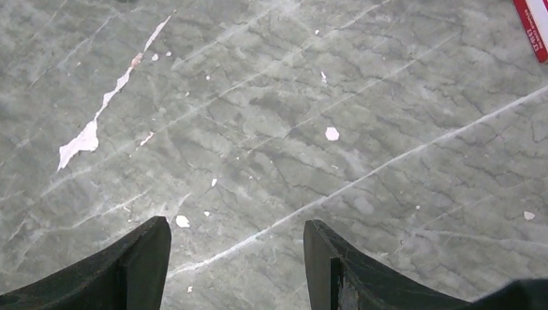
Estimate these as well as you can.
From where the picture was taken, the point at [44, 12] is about 0.25 meters away.
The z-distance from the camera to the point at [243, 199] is 0.22 meters.
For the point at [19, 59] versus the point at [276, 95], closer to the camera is the point at [276, 95].
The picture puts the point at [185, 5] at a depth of 0.23 meters.
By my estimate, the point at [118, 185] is 0.23 meters from the camera.
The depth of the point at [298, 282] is 0.21 meters.
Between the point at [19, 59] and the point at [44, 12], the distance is 0.03 meters.
